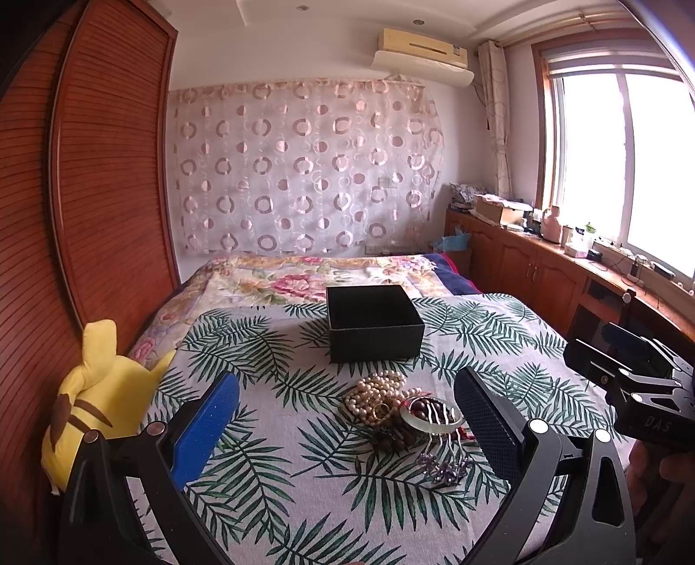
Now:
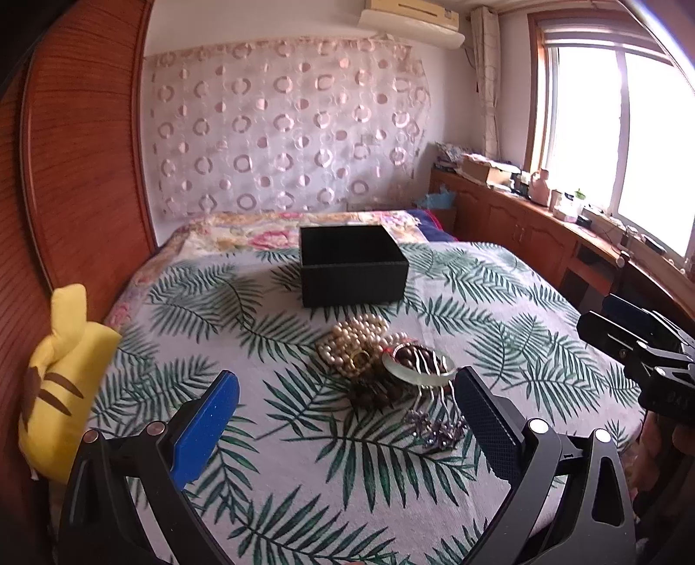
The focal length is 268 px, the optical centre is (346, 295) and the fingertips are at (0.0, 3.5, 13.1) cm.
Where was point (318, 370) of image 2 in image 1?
[345, 419]
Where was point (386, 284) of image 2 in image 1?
[404, 343]
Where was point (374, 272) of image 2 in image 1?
[393, 333]
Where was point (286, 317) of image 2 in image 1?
[316, 371]
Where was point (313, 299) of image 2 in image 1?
[340, 356]
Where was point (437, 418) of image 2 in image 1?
[444, 460]
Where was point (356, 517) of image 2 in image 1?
[375, 538]
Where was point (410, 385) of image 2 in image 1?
[422, 433]
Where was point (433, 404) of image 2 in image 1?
[441, 448]
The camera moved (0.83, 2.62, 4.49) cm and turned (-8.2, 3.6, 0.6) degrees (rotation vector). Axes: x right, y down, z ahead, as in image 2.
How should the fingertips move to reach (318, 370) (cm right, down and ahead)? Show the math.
Match in image 1: (345, 419)
Lens distortion: small
Without the rotation = (345, 419) rotated by (8.2, -3.6, -0.6) degrees = (330, 375)
Disparity in x = 330 - 318 = 12 px
Pixels from centre = 330 - 346 = -16 px
Depth = (focal length * move right - pixels from centre * move ahead) / disparity = (268 * 0.83 - (-16) * 4.49) / 12 = (222.44 - (-71.84)) / 12 = 294.28 / 12 = 24.5 cm
Right of the camera ≈ -2.7 cm
Down from the camera ≈ 7.0 cm
From the fingertips = (right, down, depth) - fingertips = (-2.7, 7.0, 24.5) - (0.0, 3.5, 13.1) = (-2.7, 3.5, 11.4) cm
Between the fingers? no
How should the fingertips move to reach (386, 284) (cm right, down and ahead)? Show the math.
Match in image 1: (404, 343)
Lens distortion: too large to triangulate
Depth by eye ≈ 31.7 cm
Right of the camera = (x - centre x) * depth / focal length = (386 - 346) * 31.7 / 268 = 4.7 cm
Down from the camera = (y - centre y) * depth / focal length = (284 - 295) * 31.7 / 268 = -1.3 cm
From the fingertips = (right, down, depth) - fingertips = (4.7, -1.3, 31.7) - (0.0, 3.5, 13.1) = (4.7, -4.8, 18.6) cm
Between the fingers? no
